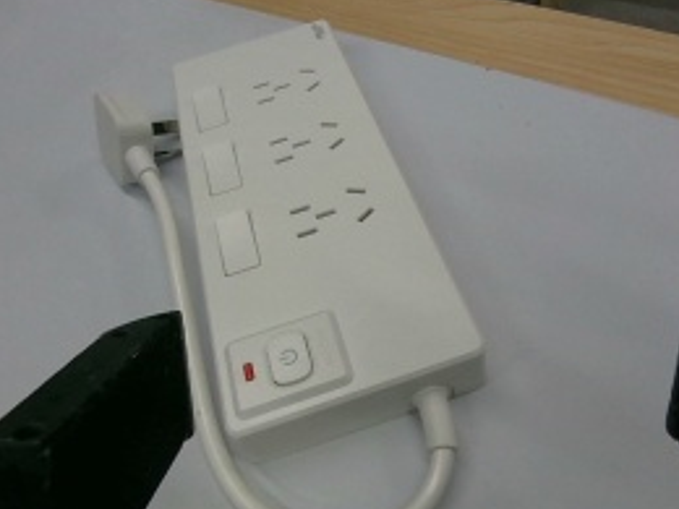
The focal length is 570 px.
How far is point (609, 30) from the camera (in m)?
0.337
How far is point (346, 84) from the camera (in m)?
0.262
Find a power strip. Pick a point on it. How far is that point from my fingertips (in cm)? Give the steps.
Where the fingertips would meet: pixel (425, 330), depth ≈ 11.2 cm
Power strip: pixel (338, 322), depth ≈ 19.0 cm
Ahead = object depth - fingertip depth = 19.0 - 11.2 = 7.8 cm
Right of the fingertips ≈ -2.3 cm
Down from the fingertips ≈ 0.2 cm
Distance = √(ahead² + right² + down²) = √(7.8² + (-2.3)² + 0.2²) = 8.1 cm
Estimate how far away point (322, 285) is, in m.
0.199
